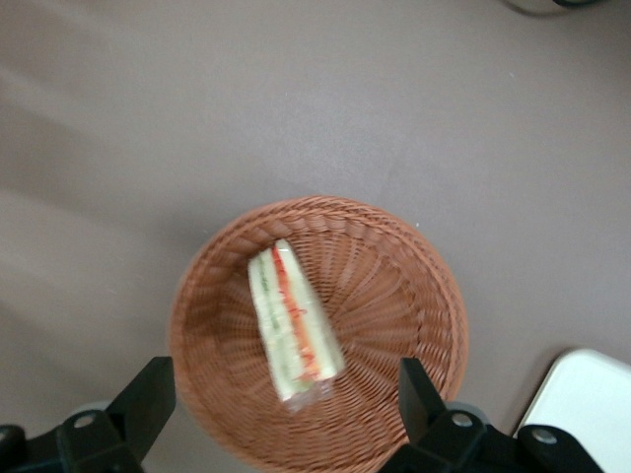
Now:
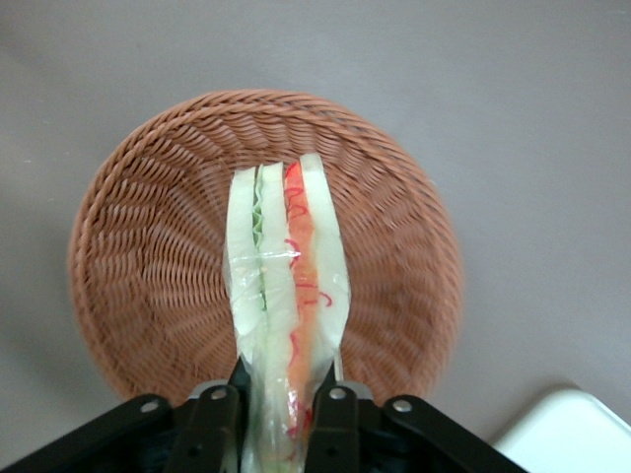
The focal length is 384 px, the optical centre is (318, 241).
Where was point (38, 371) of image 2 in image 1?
[154, 453]
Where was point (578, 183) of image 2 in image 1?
[525, 195]
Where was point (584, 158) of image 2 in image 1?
[523, 176]
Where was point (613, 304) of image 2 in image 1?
[582, 275]
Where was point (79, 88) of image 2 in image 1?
[141, 228]
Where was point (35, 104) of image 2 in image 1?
[112, 248]
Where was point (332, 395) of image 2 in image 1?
on the gripper
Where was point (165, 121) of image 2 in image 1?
[219, 240]
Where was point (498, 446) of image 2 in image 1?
[532, 412]
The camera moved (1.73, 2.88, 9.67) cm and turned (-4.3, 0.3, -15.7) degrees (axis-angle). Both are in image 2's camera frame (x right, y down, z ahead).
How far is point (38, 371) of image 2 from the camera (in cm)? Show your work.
Match in image 1: (154, 453)
Lens distortion: small
Without the rotation = (154, 453) rotated by (4.3, -0.3, 15.7) degrees = (111, 368)
Parallax in x = 111 - 38 = 73 px
Pixels from centre = 111 - 318 = -207 px
Depth = (focal length · move right - pixels from centre · move ahead) / parallax = (384 · 1.73 - (-207) · 9.67) / 73 = (664.32 - (-2001.69)) / 73 = 2666.01 / 73 = 36.5 cm
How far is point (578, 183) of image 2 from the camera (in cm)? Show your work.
Match in image 1: (525, 195)
Lens distortion: small
Without the rotation = (525, 195) rotated by (4.3, -0.3, 15.7) degrees = (532, 224)
Parallax in x = 532 - 578 = -46 px
Pixels from centre = 532 - 318 = 214 px
Depth = (focal length · move right - pixels from centre · move ahead) / parallax = (384 · 1.73 - 214 · 9.67) / (-46) = (664.32 - 2069.38) / (-46) = -1405.06 / (-46) = 30.5 cm
